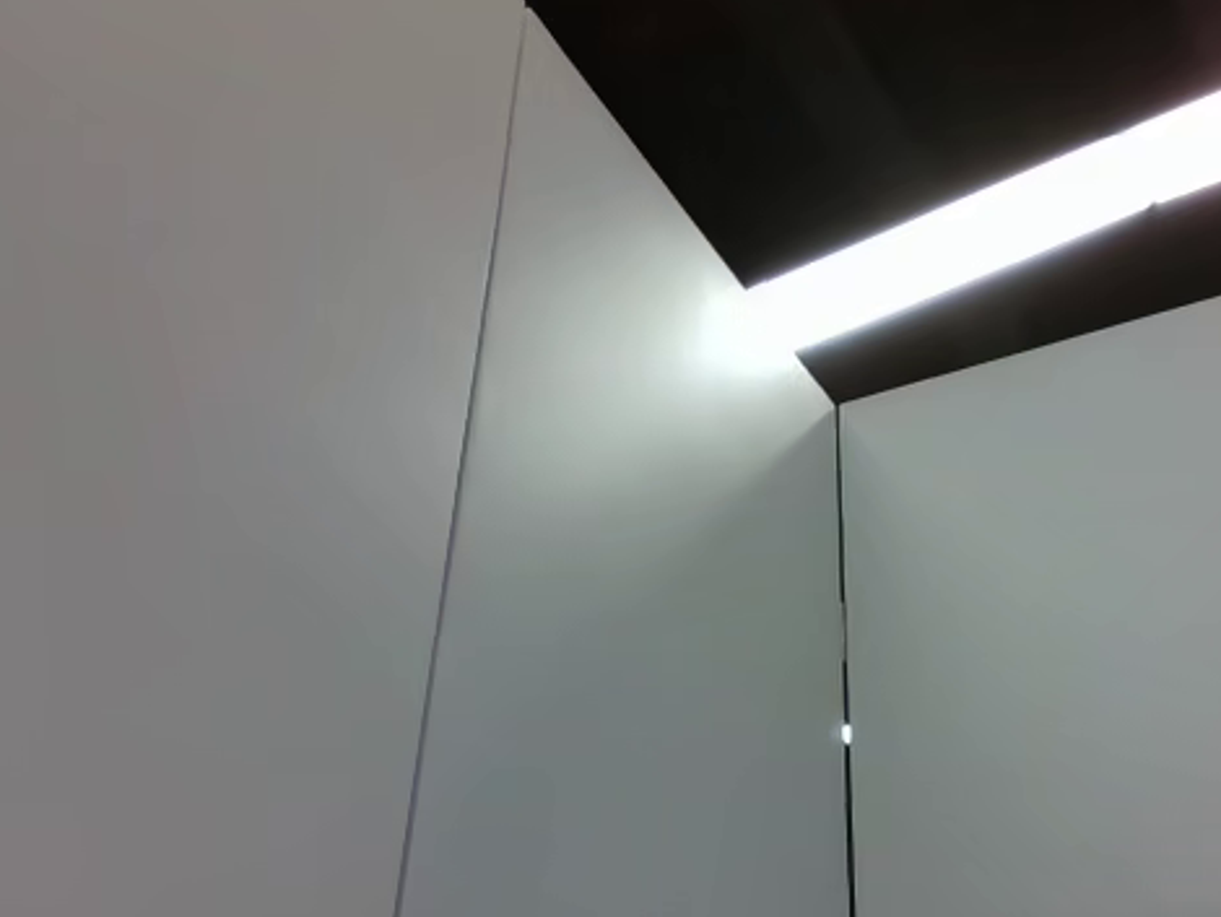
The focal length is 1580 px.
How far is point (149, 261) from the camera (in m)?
0.564
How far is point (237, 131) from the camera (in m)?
0.622
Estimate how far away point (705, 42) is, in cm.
272.5
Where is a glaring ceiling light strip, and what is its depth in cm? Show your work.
Position in the image: (1120, 170)
Endpoints: (1071, 155), (1101, 229)
Span in pixels = √((1101 − 1071)² + (229 − 155)²) = 80 px
Physical span ≈ 14.6 cm
Depth = focal length × physical span ÷ span in pixels = 1580 × 14.6 ÷ 80 = 288.4 cm
